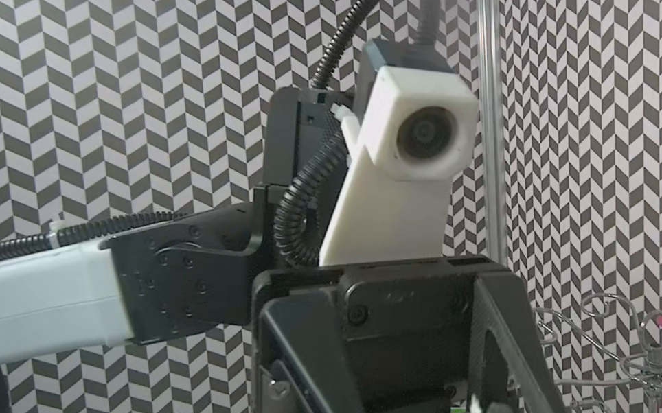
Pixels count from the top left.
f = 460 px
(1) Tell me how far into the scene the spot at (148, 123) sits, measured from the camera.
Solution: 78.2 centimetres
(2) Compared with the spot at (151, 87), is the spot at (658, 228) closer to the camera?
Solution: yes
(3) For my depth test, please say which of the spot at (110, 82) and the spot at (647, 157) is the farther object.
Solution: the spot at (110, 82)
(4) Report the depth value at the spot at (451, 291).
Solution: 20.1 centimetres
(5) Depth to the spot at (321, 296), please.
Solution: 19.1 centimetres
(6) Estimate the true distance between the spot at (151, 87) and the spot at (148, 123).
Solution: 5.0 centimetres
